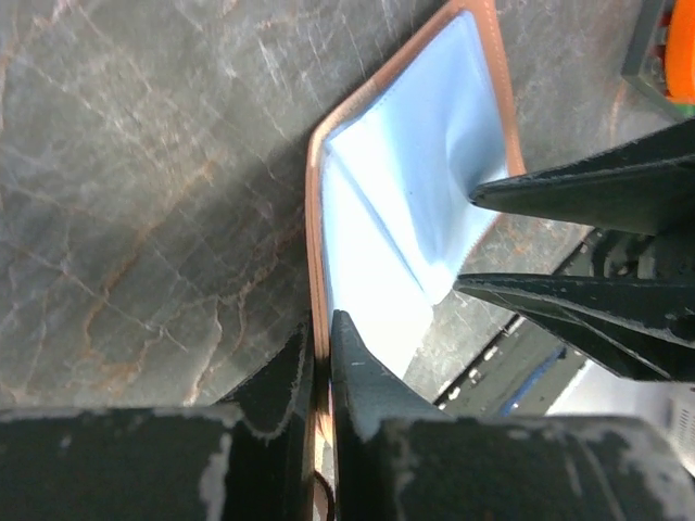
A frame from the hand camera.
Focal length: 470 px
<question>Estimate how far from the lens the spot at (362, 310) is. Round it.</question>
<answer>18 centimetres, roughly.</answer>
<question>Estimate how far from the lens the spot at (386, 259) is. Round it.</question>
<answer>18 centimetres, roughly.</answer>
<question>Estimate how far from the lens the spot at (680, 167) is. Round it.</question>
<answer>15 centimetres, roughly.</answer>
